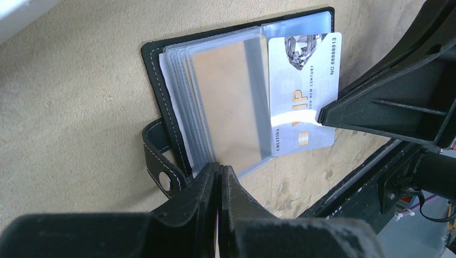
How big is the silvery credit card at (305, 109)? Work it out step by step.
Physical size ≈ 8.4 cm
Endpoints: (304, 36), (306, 150)
Size in the image = √((306 - 304)² + (150 - 36)²) = 114 px
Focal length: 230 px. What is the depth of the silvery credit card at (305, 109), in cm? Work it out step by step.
Depth = focal length × physical size / size in the image = 230 × 8.4 / 114 = 16.9 cm
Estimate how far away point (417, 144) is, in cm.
37.4
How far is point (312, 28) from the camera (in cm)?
17.6
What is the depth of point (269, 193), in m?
0.214
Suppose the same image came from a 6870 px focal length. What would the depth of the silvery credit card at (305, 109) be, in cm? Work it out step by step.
Depth = focal length × physical size / size in the image = 6870 × 8.4 / 114 = 506.2 cm
